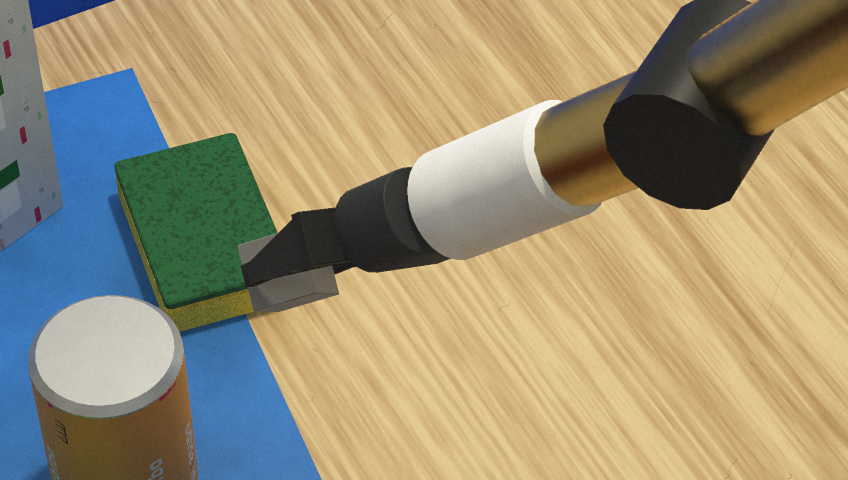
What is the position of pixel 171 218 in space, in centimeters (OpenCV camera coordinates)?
(-13.9, -1.2, 122.0)

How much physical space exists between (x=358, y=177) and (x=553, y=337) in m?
0.159

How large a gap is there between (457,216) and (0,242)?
1.389 ft

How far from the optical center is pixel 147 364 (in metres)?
1.051

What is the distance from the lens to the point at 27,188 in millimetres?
1226

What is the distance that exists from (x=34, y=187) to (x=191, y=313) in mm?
120

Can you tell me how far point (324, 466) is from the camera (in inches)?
45.18

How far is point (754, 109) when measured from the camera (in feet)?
2.555

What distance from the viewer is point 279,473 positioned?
45.03 inches

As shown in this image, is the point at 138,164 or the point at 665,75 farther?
the point at 138,164

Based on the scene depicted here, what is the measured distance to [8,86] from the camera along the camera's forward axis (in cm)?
116.6

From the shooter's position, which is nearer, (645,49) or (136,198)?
(136,198)

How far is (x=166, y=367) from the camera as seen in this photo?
1050 mm

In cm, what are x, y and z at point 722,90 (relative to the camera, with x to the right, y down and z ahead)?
(10.5, -5.3, 78.2)

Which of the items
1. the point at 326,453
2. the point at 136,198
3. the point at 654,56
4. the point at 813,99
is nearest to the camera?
the point at 813,99

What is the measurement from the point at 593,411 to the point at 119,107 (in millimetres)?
349

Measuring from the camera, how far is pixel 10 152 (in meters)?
1.197

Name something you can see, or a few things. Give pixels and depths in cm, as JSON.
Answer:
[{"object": "can", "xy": [113, 392], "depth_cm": 104.0}]
